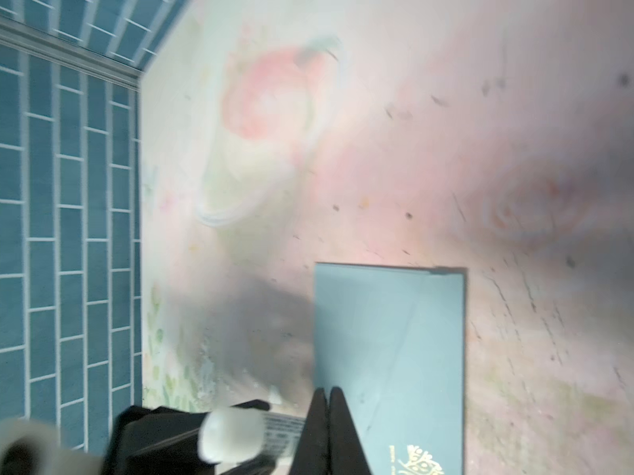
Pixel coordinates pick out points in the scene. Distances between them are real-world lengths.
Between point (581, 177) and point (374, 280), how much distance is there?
0.109 m

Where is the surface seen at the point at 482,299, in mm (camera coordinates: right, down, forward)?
(83, 29, 131)

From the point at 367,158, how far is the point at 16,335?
27.94 inches

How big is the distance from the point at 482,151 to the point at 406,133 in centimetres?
4.4

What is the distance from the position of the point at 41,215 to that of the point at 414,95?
699mm

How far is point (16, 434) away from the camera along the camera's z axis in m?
0.118

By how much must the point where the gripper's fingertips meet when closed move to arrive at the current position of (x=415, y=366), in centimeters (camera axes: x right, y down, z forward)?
(5.6, 1.6, 6.0)

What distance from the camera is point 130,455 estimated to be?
15.5 centimetres

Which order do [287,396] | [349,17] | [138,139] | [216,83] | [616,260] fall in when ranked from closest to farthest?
[616,260]
[349,17]
[287,396]
[216,83]
[138,139]

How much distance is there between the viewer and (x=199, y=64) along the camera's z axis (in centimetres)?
37.9

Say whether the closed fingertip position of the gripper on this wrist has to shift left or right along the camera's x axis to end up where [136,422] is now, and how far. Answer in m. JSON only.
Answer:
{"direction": "left", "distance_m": 0.116}

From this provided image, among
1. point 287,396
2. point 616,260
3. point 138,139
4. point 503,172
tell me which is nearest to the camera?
point 616,260

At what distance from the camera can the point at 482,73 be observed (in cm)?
13.4

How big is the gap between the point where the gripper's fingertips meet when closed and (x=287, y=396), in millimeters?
166

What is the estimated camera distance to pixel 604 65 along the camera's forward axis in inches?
4.09

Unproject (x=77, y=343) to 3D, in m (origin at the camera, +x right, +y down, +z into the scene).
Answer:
(-0.498, 0.207, 0.565)

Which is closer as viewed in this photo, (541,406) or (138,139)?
(541,406)

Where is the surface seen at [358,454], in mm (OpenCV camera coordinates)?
(10, 50, 64)

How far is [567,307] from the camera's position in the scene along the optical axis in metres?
0.108

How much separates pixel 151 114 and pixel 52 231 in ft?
0.964

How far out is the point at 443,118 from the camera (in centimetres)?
14.7

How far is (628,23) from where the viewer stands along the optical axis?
0.100 meters

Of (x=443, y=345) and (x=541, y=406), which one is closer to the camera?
(x=541, y=406)

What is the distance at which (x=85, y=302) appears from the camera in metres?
0.576

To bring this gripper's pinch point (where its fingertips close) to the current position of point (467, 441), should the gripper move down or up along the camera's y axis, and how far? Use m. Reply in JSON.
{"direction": "down", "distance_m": 0.045}

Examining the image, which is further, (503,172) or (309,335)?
(309,335)

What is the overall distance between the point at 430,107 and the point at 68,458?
26.7cm
